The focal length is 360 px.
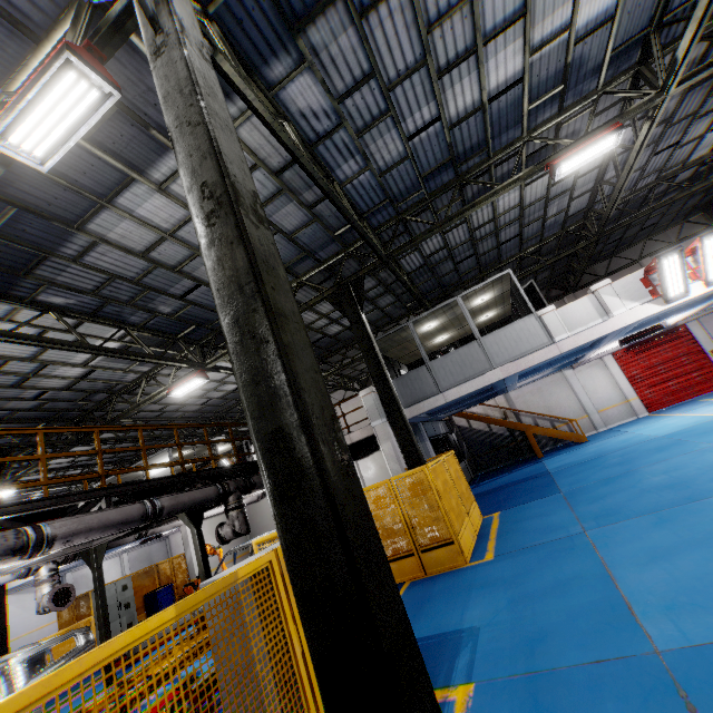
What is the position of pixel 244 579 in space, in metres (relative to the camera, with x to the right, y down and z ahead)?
(-0.95, 1.90, 3.03)

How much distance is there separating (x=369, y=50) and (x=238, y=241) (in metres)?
5.97

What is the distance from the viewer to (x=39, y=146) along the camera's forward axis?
4.55 metres

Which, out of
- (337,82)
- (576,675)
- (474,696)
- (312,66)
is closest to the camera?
(576,675)

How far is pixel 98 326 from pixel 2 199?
485 cm

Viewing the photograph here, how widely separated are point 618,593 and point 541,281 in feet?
66.1

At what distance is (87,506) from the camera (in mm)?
6934

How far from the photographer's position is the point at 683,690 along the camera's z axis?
3016mm

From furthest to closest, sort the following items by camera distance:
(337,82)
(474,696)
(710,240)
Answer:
(710,240) → (337,82) → (474,696)

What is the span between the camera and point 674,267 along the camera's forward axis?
32.7 feet

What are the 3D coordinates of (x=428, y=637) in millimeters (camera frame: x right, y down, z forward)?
(1098, 4300, 5449)

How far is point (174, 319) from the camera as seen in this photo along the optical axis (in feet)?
37.6

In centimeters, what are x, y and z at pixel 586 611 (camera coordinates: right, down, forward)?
(296, 328, 459)

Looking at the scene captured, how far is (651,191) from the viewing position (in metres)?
15.4

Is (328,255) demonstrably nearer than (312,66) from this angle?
No

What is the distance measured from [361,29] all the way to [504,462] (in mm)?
22320

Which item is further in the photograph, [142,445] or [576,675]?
[142,445]

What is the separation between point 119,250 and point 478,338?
35.6ft

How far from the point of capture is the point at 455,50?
6855 mm

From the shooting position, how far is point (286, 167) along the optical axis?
780 cm

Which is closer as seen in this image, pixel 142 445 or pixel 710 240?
pixel 142 445

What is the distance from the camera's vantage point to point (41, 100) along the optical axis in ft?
13.6

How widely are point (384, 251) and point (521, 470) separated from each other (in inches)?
523
